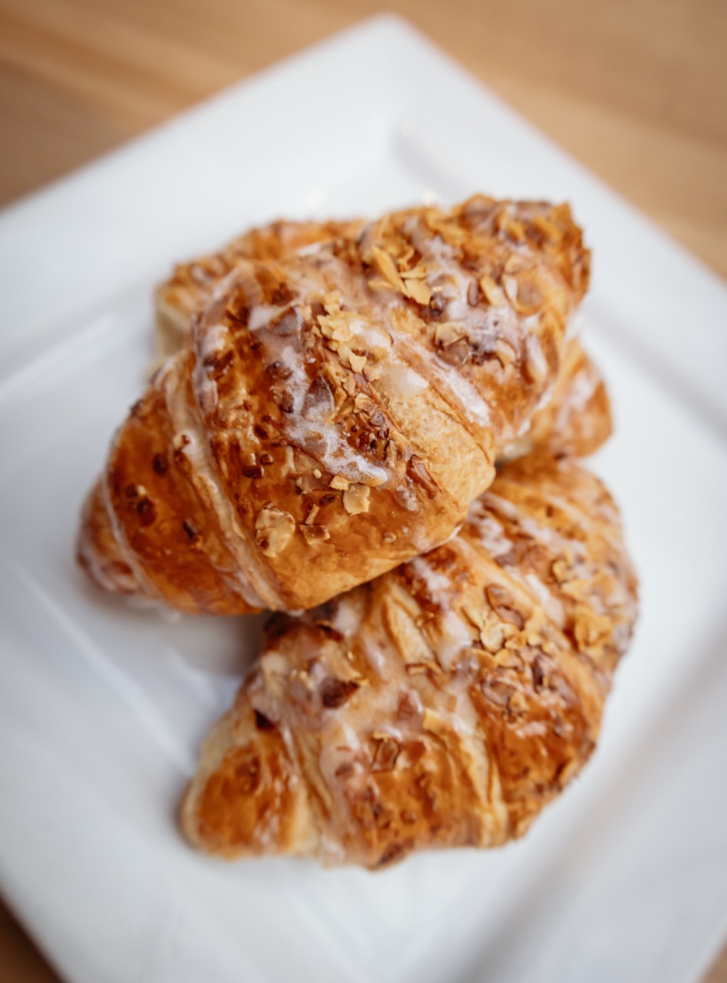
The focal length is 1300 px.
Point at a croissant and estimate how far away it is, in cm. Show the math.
Position in the image: (338, 409)
Opposite edges: (98, 582), (578, 228)
Apparent size = sqrt((578 - 98)**2 + (582 - 228)**2) = 596 px
Real size ~ 13.0 cm
Depth = focal length * real size / apparent size = 1300 * 13.0 / 596 = 28.4 cm
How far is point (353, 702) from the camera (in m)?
0.299
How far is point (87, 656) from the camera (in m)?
0.335
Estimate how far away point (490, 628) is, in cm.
29.8
